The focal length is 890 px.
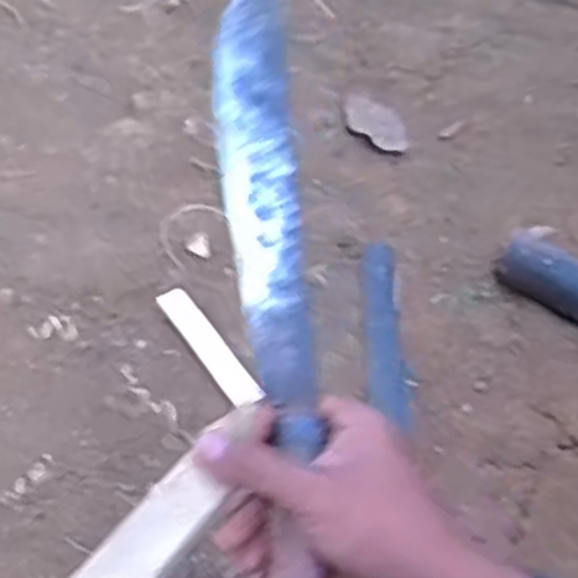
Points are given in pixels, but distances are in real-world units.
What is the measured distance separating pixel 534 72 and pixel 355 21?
24.4cm

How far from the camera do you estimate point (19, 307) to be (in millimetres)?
929

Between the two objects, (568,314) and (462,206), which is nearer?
(568,314)

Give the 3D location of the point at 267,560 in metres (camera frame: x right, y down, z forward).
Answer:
(-0.010, 0.126, 0.408)

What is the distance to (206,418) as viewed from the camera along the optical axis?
2.875ft

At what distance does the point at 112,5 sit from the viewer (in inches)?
49.07

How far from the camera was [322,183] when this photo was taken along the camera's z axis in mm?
1076

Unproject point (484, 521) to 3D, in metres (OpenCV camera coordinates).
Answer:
(0.180, 0.215, 0.825)

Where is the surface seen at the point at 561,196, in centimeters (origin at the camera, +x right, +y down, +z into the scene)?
(31.3, -10.6, 105.9)

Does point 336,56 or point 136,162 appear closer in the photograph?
point 136,162

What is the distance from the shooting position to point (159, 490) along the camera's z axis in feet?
1.311

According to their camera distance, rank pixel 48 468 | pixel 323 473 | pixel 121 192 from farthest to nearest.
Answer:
pixel 121 192 → pixel 48 468 → pixel 323 473

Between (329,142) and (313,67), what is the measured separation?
0.122 m

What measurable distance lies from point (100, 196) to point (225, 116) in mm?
560

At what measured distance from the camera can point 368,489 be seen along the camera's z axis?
0.393 metres

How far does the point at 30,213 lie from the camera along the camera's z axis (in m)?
1.013

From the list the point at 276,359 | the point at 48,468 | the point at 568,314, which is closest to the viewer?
the point at 276,359

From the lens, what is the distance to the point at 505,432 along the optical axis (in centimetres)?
88.6

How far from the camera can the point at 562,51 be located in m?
1.209

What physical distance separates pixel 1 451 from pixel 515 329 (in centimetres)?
53.8

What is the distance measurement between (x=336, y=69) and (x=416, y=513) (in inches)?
34.55

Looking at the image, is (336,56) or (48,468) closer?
(48,468)

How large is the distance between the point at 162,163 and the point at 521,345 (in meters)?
0.465
